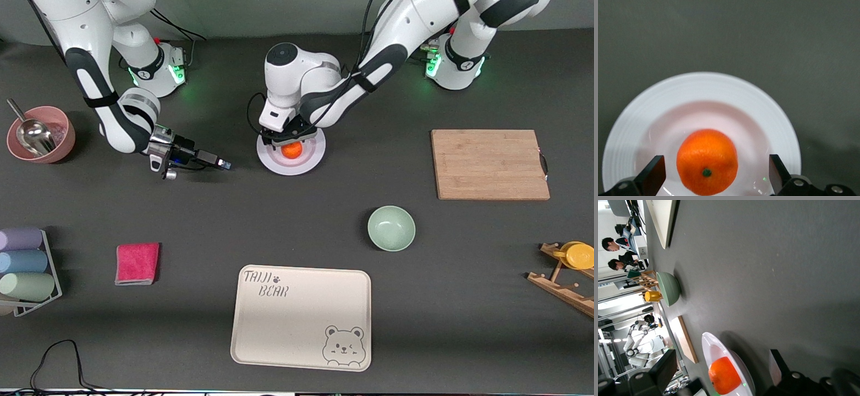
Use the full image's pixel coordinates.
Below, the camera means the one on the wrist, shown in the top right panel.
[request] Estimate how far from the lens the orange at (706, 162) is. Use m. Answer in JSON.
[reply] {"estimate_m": 0.171}
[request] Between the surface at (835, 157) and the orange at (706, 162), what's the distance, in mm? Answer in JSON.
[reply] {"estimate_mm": 176}
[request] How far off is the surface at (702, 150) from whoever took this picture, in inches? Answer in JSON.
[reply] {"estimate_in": 6.9}
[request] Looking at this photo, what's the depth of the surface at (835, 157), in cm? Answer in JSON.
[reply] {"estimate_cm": 23.5}
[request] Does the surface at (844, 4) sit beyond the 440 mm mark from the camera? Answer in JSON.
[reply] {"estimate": false}
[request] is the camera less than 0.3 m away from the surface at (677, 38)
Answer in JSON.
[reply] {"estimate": true}
